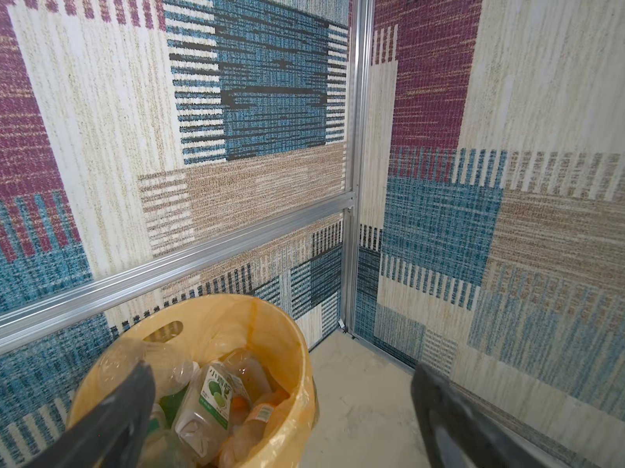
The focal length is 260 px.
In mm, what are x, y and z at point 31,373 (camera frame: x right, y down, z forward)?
(-343, 160, 284)

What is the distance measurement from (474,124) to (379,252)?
0.331 metres

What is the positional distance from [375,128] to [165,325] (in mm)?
566

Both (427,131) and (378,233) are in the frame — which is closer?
(427,131)

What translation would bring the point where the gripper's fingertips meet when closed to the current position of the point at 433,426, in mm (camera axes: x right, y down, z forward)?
(50, 9, -5)

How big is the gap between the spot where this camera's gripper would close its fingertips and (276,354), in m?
0.336

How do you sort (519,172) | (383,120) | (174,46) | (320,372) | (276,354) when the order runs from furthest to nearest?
(320,372) → (383,120) → (519,172) → (276,354) → (174,46)

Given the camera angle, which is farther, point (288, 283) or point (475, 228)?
point (288, 283)

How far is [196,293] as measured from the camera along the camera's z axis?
1.427ft

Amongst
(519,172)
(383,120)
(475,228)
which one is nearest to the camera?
(519,172)

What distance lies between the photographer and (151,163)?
0.322 metres

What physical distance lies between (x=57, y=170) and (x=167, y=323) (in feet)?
0.825

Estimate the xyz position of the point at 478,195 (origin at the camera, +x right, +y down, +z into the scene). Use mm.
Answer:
(302, -67, 526)

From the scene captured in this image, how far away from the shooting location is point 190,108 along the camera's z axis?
339mm

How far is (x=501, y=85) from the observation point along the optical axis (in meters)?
0.456

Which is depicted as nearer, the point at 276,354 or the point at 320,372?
the point at 276,354

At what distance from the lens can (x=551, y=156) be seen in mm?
448

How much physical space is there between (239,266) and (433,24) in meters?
0.544

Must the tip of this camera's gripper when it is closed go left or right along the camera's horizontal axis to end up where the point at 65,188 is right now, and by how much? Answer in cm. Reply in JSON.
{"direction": "left", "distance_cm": 26.5}

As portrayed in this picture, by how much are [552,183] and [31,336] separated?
0.722 meters

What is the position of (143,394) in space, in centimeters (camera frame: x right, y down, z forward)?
(-5.6, 4.9, 8.1)

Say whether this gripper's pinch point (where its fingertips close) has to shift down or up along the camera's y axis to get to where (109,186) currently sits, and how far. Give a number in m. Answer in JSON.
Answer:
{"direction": "up", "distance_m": 0.102}

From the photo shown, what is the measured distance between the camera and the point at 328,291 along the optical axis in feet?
2.479

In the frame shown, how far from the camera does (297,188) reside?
1.806 ft

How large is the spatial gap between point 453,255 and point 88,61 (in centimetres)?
66.3

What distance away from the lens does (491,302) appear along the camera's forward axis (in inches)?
22.45

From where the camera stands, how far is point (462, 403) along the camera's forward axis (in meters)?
0.079
